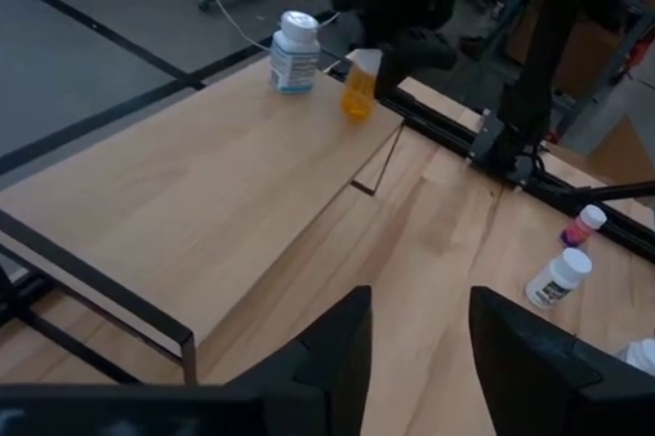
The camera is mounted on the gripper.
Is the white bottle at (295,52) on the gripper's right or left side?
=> Left for the white bottle at (295,52).
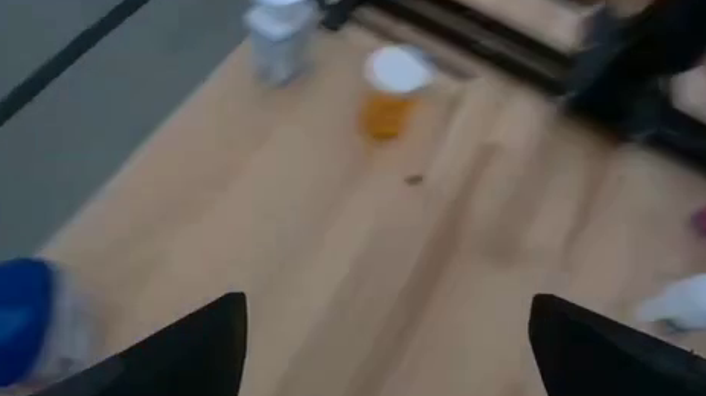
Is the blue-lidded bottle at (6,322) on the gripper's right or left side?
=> Left for the blue-lidded bottle at (6,322).
